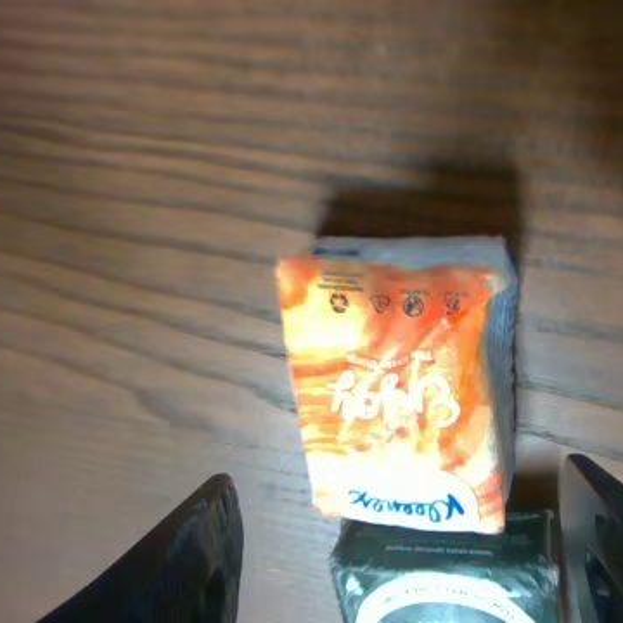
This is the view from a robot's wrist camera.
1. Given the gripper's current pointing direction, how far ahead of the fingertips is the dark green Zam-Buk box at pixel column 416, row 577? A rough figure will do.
4 centimeters
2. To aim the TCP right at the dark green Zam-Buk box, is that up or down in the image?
Down
